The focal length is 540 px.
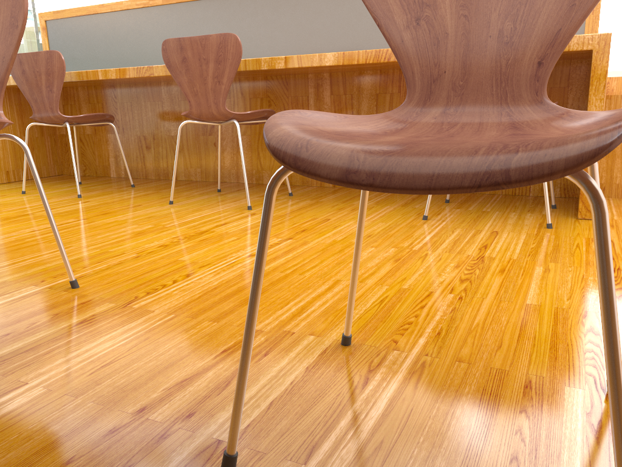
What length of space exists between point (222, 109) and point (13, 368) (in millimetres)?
1500

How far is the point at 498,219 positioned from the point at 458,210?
21 centimetres

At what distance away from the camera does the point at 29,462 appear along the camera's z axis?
0.64 m

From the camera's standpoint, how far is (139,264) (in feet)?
4.79

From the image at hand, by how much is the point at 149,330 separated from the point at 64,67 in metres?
1.94

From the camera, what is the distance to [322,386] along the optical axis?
0.80 metres

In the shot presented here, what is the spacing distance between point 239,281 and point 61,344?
1.43 ft

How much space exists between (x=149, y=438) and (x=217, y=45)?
173cm

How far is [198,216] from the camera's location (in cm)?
209

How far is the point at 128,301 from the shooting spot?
1178mm

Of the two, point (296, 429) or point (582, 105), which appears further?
point (582, 105)

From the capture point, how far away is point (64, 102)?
135 inches

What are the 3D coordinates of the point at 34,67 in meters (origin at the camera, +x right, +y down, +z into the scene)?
(-1.31, -0.79, 2.55)

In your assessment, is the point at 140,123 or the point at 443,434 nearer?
the point at 443,434

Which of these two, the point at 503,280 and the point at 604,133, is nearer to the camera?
the point at 604,133

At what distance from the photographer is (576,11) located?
0.65 m

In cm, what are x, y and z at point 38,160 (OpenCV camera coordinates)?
(-173, -46, 342)

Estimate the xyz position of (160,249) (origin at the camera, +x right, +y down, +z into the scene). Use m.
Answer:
(-0.45, 0.05, 1.61)

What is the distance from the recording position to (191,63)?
7.10 feet

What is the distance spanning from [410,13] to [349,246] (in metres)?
0.91

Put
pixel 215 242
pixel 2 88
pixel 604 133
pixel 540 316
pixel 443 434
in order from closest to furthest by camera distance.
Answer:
pixel 604 133, pixel 443 434, pixel 540 316, pixel 2 88, pixel 215 242

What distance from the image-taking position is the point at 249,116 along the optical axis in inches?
87.6

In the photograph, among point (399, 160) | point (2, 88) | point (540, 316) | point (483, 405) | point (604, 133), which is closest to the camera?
point (604, 133)
